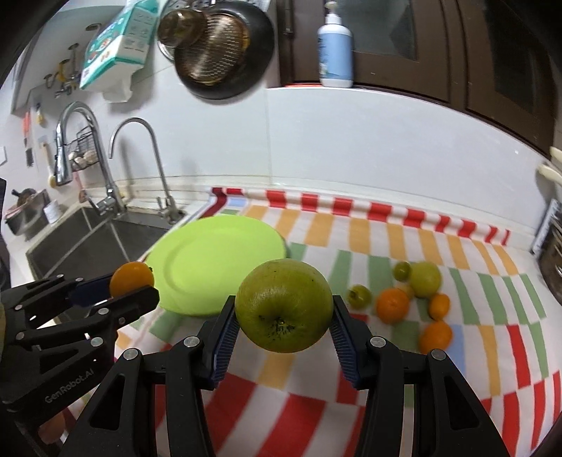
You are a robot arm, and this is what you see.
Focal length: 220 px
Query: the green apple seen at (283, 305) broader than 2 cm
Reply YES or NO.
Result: YES
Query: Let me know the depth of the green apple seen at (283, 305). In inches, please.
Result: Maybe 4 in.
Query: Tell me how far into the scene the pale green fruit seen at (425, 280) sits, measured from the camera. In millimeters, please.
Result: Estimated at 225 mm.
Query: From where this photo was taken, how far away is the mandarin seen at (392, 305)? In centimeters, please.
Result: Somewhere near 21 cm.
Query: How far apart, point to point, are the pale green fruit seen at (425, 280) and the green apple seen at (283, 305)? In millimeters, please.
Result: That's roughly 222 mm.
